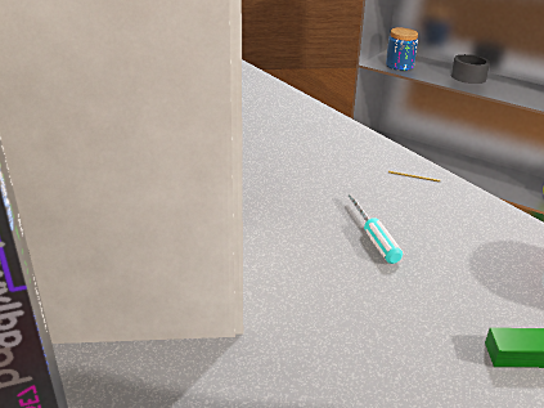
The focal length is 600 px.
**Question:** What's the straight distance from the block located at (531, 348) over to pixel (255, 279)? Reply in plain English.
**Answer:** Close to 25.3 centimeters.

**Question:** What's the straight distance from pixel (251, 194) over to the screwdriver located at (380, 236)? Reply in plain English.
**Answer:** Close to 17.1 centimeters.

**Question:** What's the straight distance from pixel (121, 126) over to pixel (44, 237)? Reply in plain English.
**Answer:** Close to 10.5 centimeters.

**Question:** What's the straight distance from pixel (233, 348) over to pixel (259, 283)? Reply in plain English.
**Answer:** Close to 8.6 centimeters.

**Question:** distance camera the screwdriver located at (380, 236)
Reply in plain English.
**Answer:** Close to 60.1 centimeters.

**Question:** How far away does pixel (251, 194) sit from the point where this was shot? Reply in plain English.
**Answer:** About 70.0 centimeters.

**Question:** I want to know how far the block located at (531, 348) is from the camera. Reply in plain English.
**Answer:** Its depth is about 46.3 centimeters.

